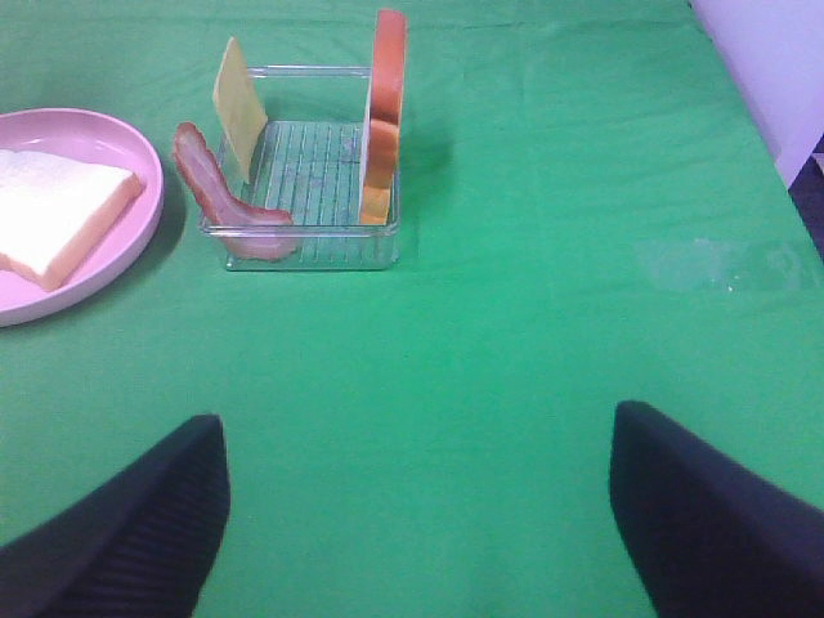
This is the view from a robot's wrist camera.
What's the along-axis gap between the gripper tips and the bread slice near (61, 202)? In centimeters, please. A rough figure will do. Just the number.
36
Exercise: find the lateral displacement from the fingertips to the bread slice near (61, 202). In centimeters, please. A rough figure will do. Just the number. Positive means right.
-24
I need to line up with the bacon strip near (193, 157). How far sideways? In centimeters, please. A rough figure will do. Just the number. Use signs: + is right.
-13
